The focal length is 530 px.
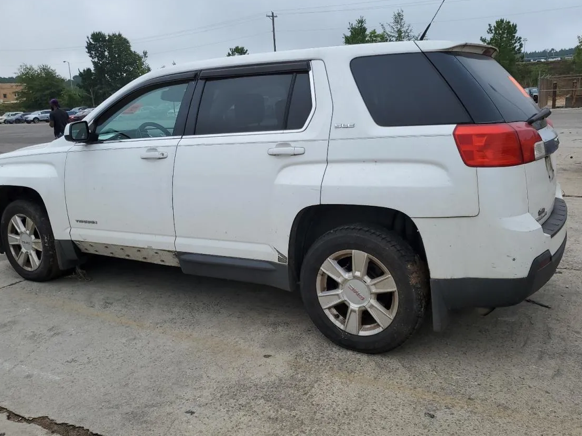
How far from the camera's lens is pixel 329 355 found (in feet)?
11.0

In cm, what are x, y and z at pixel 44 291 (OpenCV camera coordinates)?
(-222, 66, 482)

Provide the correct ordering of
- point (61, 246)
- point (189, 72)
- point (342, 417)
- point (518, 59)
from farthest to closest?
point (518, 59)
point (61, 246)
point (189, 72)
point (342, 417)

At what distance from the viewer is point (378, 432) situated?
2.58 m

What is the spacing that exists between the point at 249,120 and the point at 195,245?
38.8 inches

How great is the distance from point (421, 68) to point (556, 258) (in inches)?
54.4

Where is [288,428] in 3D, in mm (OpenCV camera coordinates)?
(-11, 1053, 2649)

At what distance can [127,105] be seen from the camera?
4.32 metres

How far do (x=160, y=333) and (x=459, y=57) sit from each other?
2.72m

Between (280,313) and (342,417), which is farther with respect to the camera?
(280,313)

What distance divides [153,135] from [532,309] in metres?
3.13

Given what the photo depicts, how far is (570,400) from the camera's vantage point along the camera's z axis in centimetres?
272

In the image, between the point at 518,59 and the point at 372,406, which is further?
the point at 518,59

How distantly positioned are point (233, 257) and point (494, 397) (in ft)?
6.11

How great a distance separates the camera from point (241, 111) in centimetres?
367

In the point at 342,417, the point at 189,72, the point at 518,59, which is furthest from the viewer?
the point at 518,59

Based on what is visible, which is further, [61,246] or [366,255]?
[61,246]

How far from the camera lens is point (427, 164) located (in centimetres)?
290

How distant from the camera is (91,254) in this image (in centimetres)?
534

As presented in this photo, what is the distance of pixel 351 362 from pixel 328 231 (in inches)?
32.4

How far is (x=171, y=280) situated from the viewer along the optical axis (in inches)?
194

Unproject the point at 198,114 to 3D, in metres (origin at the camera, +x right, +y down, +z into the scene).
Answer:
(-0.67, -0.76, 3.86)

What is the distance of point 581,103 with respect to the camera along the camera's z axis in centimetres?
3004
